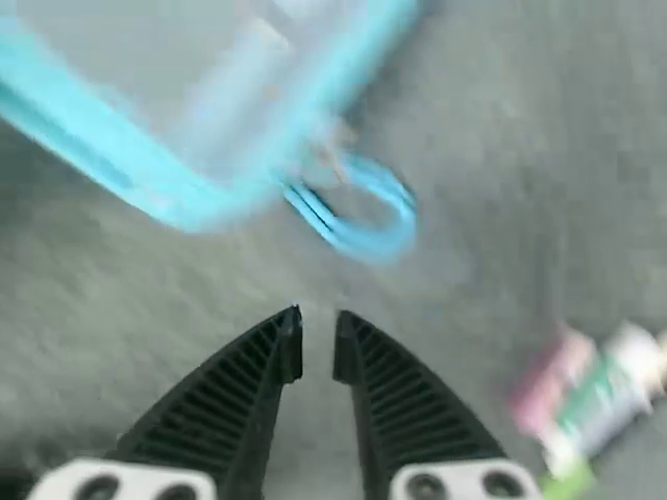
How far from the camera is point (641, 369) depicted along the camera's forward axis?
0.266 metres

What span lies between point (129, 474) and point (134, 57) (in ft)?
0.645

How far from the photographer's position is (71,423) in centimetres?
24.8

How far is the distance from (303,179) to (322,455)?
0.503ft

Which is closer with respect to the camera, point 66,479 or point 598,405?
point 66,479

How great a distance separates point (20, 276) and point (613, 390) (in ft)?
1.051

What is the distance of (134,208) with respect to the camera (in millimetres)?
229

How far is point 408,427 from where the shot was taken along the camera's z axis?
9.0cm

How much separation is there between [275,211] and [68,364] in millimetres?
132

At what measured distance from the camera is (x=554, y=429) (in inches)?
10.45

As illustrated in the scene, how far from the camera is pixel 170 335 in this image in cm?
24.2

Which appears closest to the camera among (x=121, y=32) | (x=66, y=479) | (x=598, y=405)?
(x=66, y=479)

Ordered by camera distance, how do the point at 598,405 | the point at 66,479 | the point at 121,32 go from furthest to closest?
1. the point at 598,405
2. the point at 121,32
3. the point at 66,479

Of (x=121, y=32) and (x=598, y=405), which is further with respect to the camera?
(x=598, y=405)

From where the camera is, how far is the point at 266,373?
0.349 feet

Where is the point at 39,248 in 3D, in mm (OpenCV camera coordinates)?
(-147, -1, 229)

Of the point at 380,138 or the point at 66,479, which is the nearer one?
the point at 66,479

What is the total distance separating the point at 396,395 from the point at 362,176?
0.495ft

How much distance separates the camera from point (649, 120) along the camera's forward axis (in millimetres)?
243

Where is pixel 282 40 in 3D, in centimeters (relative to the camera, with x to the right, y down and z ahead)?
(-2.8, -9.8, 21.9)

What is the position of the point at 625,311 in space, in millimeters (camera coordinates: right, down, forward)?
(156, 34, 261)

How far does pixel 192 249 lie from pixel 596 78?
0.728 feet

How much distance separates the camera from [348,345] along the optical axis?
4.78 inches
